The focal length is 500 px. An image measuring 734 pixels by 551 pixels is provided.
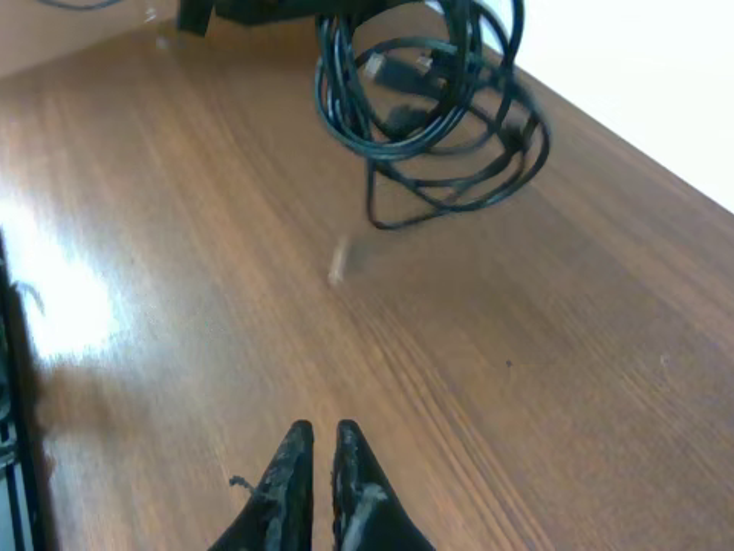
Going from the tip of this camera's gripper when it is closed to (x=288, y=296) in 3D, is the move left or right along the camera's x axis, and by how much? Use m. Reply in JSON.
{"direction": "left", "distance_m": 0.076}

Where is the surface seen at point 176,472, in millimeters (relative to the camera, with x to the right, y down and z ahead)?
(-167, 173, 422)

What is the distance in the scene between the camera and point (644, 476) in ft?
1.368

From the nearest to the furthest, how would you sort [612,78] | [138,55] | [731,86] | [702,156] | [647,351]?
1. [647,351]
2. [731,86]
3. [702,156]
4. [612,78]
5. [138,55]

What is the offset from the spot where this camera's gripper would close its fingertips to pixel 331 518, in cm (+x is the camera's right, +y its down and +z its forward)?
(-2.1, 16.1, 30.4)

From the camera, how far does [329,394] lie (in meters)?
0.461

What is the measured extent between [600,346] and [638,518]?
0.481 feet

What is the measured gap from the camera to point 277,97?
724mm

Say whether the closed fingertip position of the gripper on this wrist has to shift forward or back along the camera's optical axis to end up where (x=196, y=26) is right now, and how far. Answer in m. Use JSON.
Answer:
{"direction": "forward", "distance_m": 0.121}

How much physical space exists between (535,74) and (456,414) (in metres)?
0.517

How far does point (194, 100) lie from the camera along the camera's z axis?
2.391 feet

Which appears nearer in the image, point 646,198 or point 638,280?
point 638,280

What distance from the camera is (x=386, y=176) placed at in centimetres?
61.8

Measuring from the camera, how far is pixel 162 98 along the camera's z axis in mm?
735

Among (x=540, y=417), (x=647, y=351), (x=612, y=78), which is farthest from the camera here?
(x=612, y=78)

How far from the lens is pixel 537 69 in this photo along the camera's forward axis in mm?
716

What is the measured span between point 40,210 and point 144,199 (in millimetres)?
141

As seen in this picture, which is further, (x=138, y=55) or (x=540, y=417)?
(x=138, y=55)

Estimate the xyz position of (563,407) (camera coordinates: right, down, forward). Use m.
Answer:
(0.171, 0.116, 0.451)

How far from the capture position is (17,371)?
479 millimetres

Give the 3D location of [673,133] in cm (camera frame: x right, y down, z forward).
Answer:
(34.6, -16.1, 59.1)

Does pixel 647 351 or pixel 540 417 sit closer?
pixel 540 417

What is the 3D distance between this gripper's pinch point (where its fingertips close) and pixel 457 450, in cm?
36.5

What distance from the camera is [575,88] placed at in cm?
67.7

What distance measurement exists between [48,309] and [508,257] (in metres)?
0.508

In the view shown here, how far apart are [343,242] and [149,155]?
0.319 metres

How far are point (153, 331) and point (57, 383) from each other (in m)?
0.105
